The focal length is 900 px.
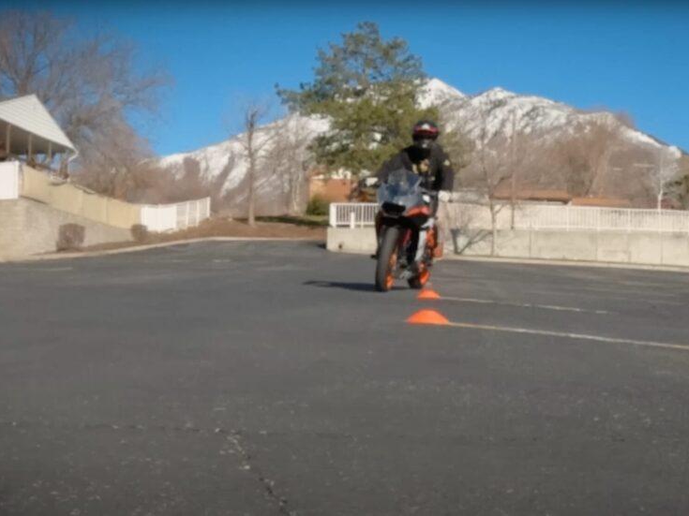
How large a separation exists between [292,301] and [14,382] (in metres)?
4.87

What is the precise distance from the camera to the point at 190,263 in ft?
69.8

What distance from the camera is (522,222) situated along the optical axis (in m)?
39.8

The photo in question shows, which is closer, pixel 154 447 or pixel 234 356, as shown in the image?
pixel 154 447

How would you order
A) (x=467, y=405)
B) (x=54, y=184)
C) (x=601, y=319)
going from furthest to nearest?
(x=54, y=184) > (x=601, y=319) > (x=467, y=405)

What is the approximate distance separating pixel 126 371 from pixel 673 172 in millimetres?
78622

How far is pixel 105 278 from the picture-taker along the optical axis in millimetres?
14002

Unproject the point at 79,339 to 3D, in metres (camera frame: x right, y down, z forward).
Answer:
(-1.97, 0.61, 6.76)

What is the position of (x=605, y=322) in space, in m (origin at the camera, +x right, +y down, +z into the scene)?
(2.52, 0.63, 8.71)

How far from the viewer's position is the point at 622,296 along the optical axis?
13828 millimetres

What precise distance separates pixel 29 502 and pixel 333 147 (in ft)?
148

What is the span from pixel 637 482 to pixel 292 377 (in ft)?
7.62

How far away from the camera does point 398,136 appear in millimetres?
43934

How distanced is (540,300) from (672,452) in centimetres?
746

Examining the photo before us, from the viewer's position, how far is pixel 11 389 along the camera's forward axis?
5.07 meters

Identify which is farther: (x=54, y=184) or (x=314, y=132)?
(x=314, y=132)

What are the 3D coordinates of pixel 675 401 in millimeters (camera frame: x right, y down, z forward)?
(1855, 804, 5039)

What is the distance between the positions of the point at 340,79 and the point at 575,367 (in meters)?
46.5

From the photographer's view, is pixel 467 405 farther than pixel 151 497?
Yes

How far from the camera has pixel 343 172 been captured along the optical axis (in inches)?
1949

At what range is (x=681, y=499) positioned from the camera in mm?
3488

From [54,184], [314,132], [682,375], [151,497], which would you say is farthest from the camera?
[314,132]

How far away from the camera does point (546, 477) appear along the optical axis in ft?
12.2
